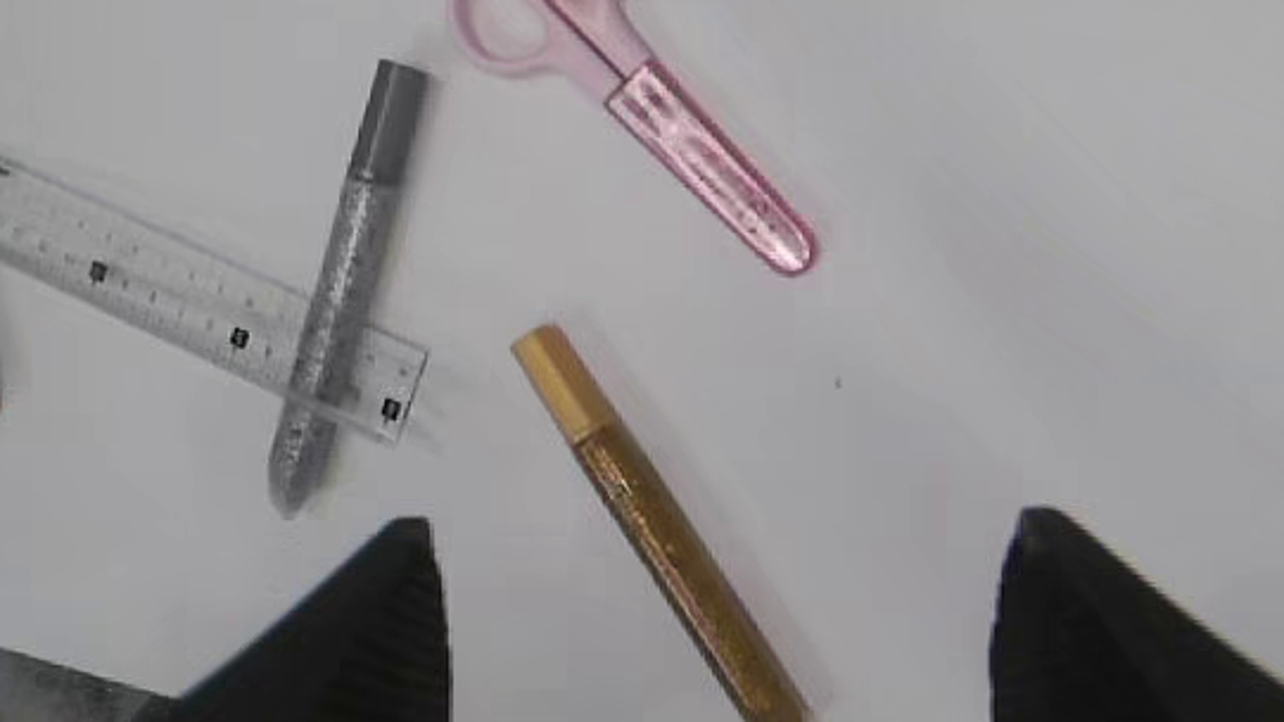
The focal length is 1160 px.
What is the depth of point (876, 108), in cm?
30.1
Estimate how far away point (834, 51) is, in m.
0.302
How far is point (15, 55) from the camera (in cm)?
34.2
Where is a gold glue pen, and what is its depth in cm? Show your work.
Location: (658, 537)
Opposite edges: (636, 555), (690, 520)
Apparent span = √((690 − 636)² + (555 − 520)²) = 64 px
Physical span ≈ 1.7 cm
Depth = focal length × physical span ÷ apparent span = 1160 × 1.7 ÷ 64 = 30.8 cm
